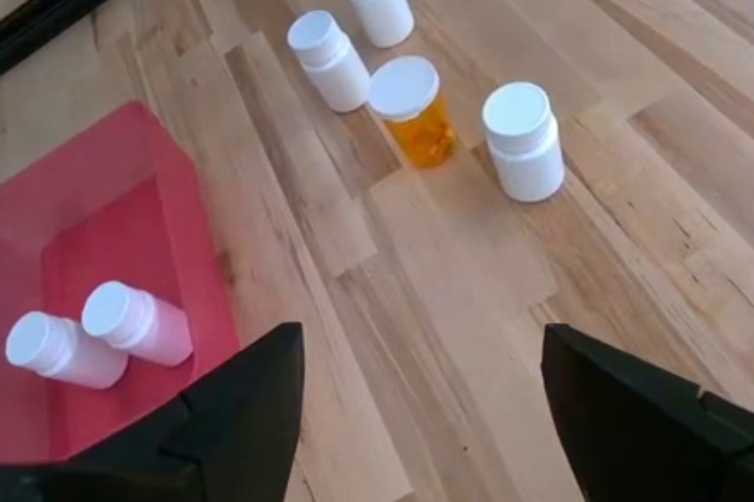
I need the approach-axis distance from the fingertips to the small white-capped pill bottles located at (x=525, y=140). 19.9 cm
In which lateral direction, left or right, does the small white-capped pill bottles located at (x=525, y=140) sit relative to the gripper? Right
